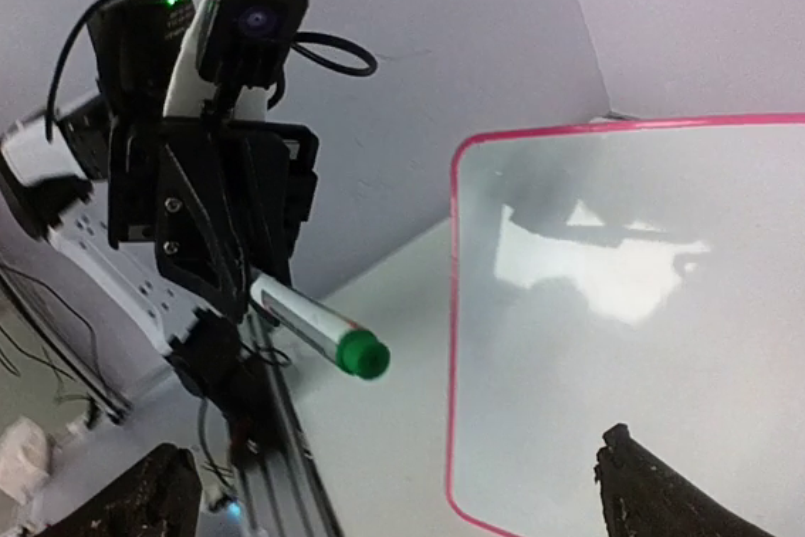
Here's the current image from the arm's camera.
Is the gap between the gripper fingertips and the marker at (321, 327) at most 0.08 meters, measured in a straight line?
Yes.
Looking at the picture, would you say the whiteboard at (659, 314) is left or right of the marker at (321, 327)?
Right.
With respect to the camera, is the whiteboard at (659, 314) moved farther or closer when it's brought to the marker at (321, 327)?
Closer.
